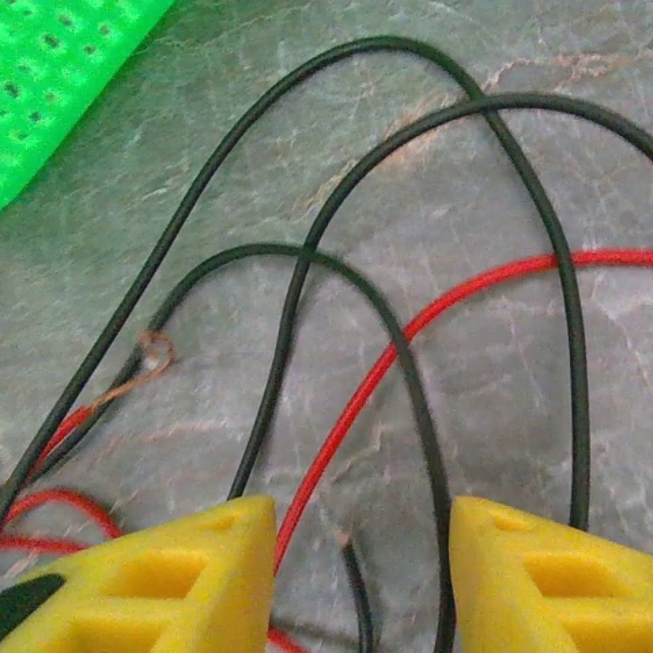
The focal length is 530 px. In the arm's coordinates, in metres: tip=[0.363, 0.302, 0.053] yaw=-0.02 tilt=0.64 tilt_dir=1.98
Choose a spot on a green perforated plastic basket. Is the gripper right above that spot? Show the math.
Green perforated plastic basket: pixel (14, 68)
Spot straight below the gripper: (406, 487)
Gap right in the image ≈ -0.083 m
Gap up in the image ≈ 0.096 m
Image right, in the arm's axes = (cos(yaw), sin(yaw)) = (cos(-0.02), sin(-0.02)) = (1.000, -0.020)
Image up, in the arm's axes = (-sin(yaw), cos(yaw)) = (0.020, 1.000)
Move = gap right * image right + gap up * image up = -0.083 * (1.000, -0.020) + 0.096 * (0.020, 1.000) = (-0.081, 0.098) m
New position = tip + move = (0.363, 0.302) + (-0.081, 0.098) = (0.282, 0.400) m
Distance to move = sqrt((-0.081)^2 + 0.098^2) = 0.127 m
Lined up (within 0.02 m)? 0.127 >= 0.02, so no
